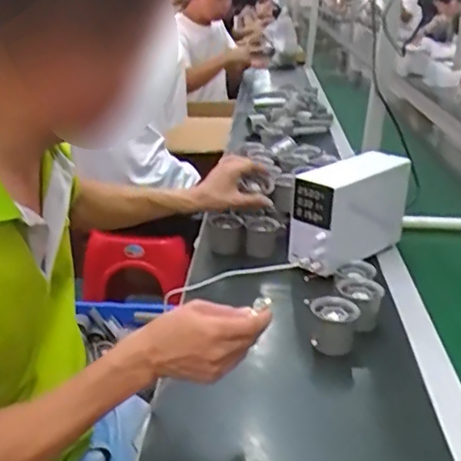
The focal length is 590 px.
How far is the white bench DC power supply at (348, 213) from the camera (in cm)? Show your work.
Opposite edges: (331, 163), (331, 274)
Actual size ≈ 17.6 cm
Apparent size = 274 - 163 = 111 px
Distance from the camera = focal length * actual size / apparent size = 590 * 17.6 / 111 = 93.5 cm
